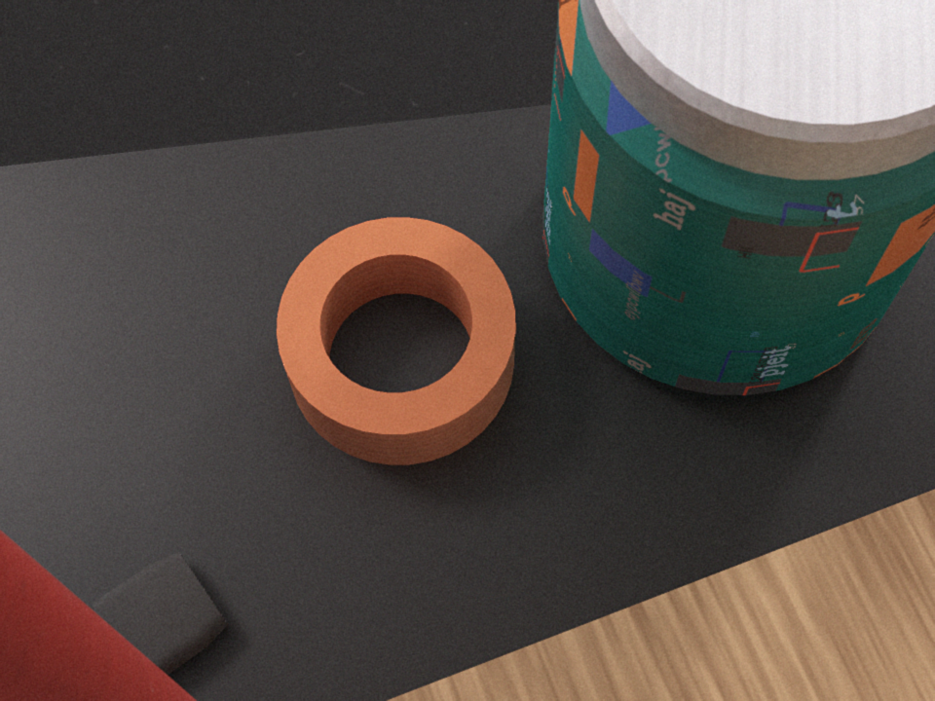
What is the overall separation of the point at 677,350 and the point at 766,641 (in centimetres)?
6.0

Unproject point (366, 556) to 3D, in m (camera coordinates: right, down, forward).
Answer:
(-0.021, 0.043, 0.288)

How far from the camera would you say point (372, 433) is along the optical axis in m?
0.279

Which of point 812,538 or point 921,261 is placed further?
point 921,261

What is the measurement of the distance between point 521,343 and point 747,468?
0.056 metres

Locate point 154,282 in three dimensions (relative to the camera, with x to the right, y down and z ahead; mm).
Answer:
(-71, -15, 314)

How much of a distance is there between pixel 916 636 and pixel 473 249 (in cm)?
11.9

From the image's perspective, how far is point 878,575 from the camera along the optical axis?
0.273 meters

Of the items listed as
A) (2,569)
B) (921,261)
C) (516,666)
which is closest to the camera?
(2,569)

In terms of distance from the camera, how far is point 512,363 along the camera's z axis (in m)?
0.297

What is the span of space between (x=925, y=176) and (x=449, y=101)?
2.891 feet

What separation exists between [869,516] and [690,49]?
0.112 metres

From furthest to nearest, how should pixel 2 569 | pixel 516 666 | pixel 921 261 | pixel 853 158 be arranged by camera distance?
pixel 921 261 → pixel 516 666 → pixel 853 158 → pixel 2 569

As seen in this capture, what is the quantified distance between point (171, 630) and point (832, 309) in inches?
5.64

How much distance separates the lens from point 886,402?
30.0 cm

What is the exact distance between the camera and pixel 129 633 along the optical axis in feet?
0.900

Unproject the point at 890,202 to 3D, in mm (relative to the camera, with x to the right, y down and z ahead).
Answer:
(69, -24, 225)

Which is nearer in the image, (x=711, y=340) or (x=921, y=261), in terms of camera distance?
(x=711, y=340)

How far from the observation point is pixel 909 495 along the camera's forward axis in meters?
0.292

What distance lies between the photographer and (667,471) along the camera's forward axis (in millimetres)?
294

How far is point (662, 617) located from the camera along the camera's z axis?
0.270m

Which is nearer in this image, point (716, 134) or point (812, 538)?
point (716, 134)

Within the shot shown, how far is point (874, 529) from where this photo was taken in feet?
0.907
